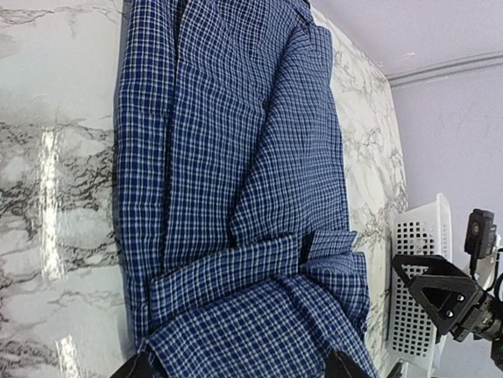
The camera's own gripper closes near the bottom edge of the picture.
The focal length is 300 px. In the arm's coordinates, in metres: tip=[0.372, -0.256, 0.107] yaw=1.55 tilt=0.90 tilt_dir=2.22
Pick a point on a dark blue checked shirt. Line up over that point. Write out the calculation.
Dark blue checked shirt: pixel (246, 282)
Spot straight below the gripper: (122, 314)
Error right in the picture ≈ 0.079 m
Error up in the picture ≈ 0.016 m
Picture right, in the arm's axes = (cos(yaw), sin(yaw)) = (cos(1.55), sin(1.55)) = (0.021, 1.000)
Picture up, in the arm's axes = (-sin(yaw), cos(yaw)) = (-1.000, 0.021)
Move = error right × picture right + error up × picture up = 0.079 × (0.021, 1.000) + 0.016 × (-1.000, 0.021) = (-0.014, 0.079) m
New position = tip + move = (0.372, -0.256) + (-0.014, 0.079) = (0.358, -0.177) m
Length of the move = √((-0.014)² + 0.079²) = 0.080 m
Lined up before the move (within 0.02 m)? 0.080 ≥ 0.02, so no
